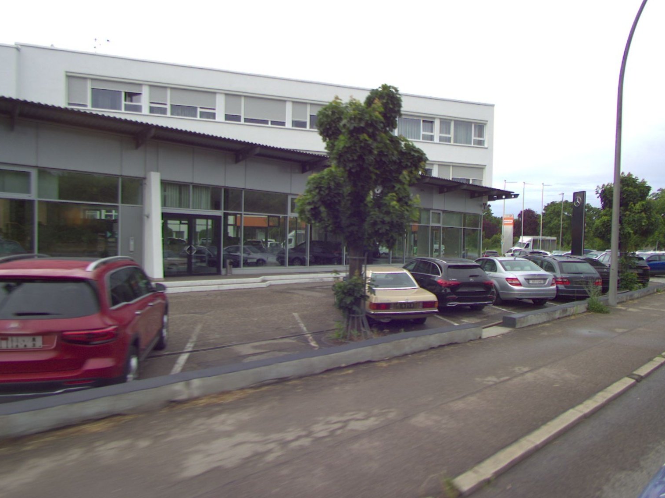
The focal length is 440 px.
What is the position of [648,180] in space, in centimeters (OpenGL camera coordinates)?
(1392, 289, -1927)

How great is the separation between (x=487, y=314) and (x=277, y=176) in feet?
35.4

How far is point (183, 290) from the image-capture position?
1461 centimetres

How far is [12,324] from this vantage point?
4089 mm

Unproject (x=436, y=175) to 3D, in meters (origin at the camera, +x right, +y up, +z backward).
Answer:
(5.63, 3.84, -23.62)

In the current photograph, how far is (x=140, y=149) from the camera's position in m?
15.2

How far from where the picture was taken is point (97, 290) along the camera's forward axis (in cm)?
456

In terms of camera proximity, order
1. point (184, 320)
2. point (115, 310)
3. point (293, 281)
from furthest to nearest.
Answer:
point (293, 281), point (184, 320), point (115, 310)

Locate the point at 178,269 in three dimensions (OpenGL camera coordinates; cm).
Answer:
(-678, -88, -1911)

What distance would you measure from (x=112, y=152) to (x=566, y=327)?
1420 centimetres

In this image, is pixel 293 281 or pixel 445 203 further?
pixel 445 203

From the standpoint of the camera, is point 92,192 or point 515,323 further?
point 92,192

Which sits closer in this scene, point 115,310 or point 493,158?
point 115,310

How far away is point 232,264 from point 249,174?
3689mm

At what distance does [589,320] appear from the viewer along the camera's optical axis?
9024 mm

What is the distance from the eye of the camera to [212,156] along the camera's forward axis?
16.9m

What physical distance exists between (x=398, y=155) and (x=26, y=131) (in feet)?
38.2

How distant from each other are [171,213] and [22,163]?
4.73m

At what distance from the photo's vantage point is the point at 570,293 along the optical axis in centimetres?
1413

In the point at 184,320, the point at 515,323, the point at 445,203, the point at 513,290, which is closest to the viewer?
the point at 515,323

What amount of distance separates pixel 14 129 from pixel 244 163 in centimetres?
768

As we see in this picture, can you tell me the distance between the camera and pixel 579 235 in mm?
36791

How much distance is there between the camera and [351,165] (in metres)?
7.65
